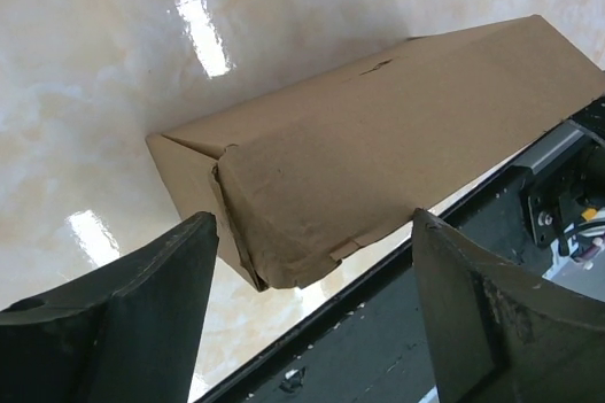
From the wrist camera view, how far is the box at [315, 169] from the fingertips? About 2 centimeters from the box at [315, 169].
